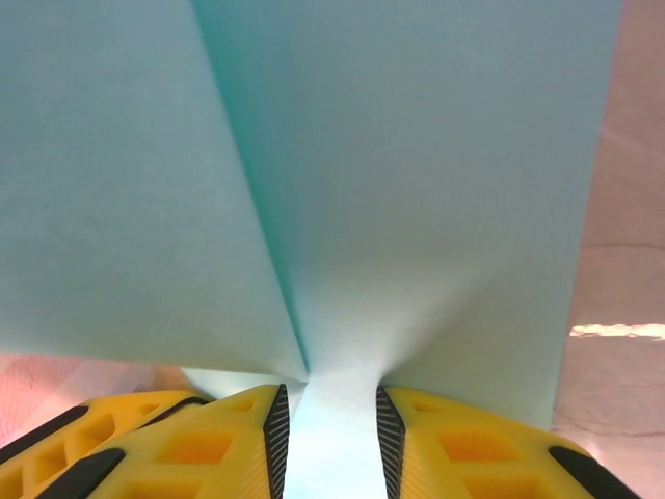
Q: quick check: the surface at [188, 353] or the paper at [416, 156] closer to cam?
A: the paper at [416, 156]
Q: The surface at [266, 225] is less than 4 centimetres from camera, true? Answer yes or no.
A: no
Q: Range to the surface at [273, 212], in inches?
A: roughly 2.7 inches
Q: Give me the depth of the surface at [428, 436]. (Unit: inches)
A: roughly 2.6 inches
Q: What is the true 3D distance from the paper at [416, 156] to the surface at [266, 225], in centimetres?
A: roughly 3.0 centimetres
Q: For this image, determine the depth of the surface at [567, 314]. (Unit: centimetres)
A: roughly 6.1 centimetres
